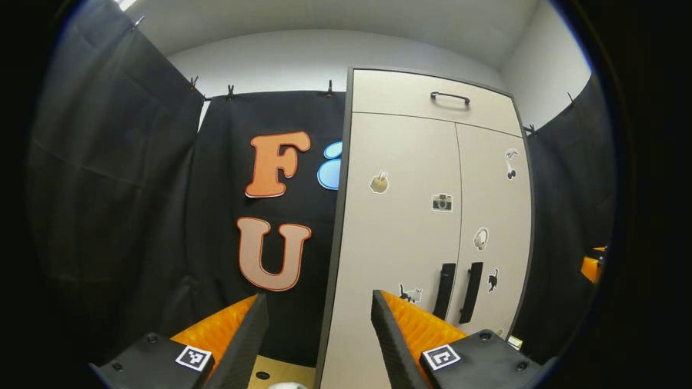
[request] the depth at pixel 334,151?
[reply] 39.9 in
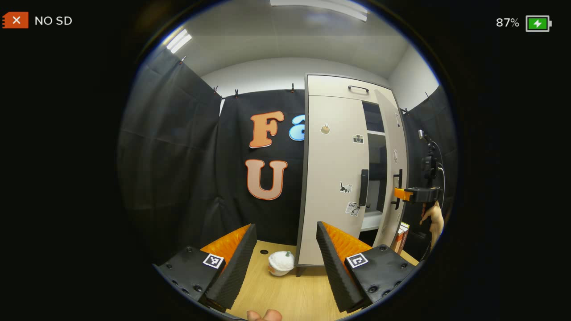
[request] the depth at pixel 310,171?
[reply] 20.4 in
